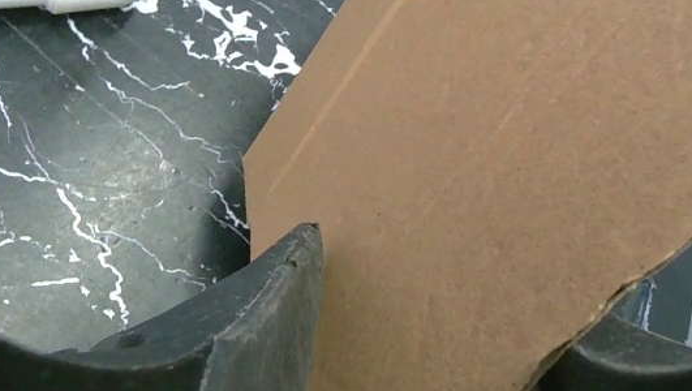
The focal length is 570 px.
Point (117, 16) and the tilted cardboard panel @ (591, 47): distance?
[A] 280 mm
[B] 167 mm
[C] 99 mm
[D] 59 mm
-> A
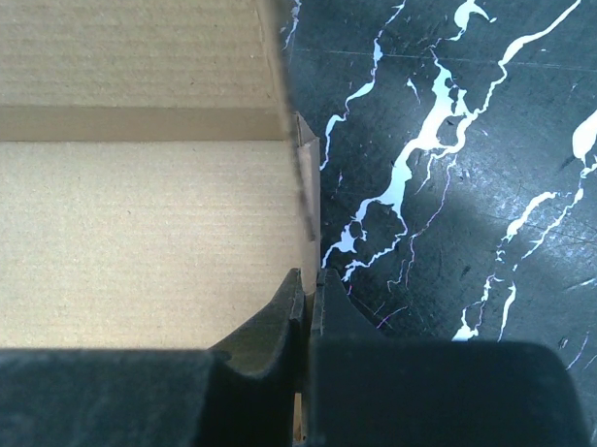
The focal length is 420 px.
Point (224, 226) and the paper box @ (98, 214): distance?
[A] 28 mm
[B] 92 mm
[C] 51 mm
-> C
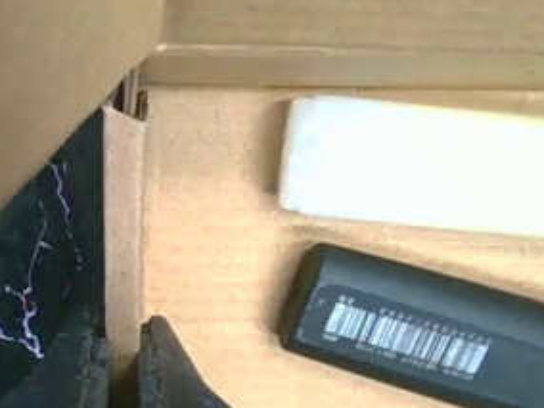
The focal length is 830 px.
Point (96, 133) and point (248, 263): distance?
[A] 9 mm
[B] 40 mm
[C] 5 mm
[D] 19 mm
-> B
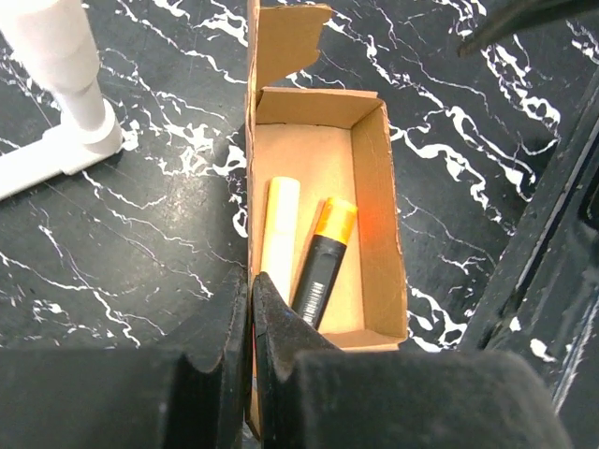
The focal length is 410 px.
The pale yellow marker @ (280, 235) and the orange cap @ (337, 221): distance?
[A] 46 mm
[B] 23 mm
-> A
